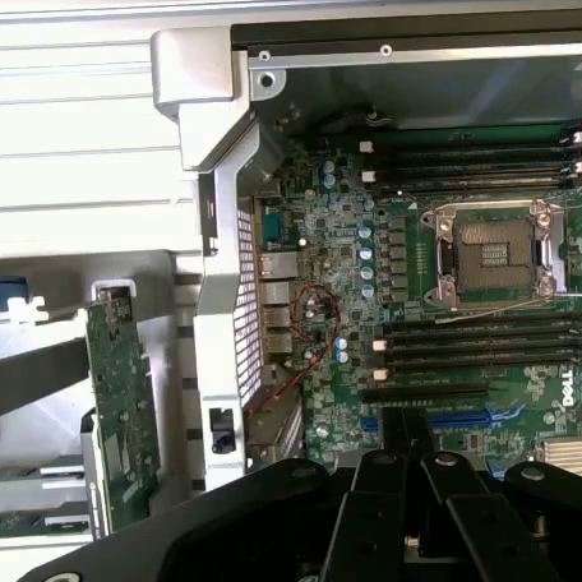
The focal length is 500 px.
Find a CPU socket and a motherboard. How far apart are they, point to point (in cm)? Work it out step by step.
CPU socket: pixel (495, 246), depth ≈ 35.9 cm
Motherboard: pixel (452, 272), depth ≈ 35.8 cm
Difference in the image plane ≈ 3.6 cm
Depth difference = 35.9 - 35.8 = 0.1 cm
Distance = √(difference in the image plane² + depth difference²) = √(3.6² + 0.1²) = 3.6 cm
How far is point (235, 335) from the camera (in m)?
0.21
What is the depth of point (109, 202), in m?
0.38
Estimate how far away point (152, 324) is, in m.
0.38
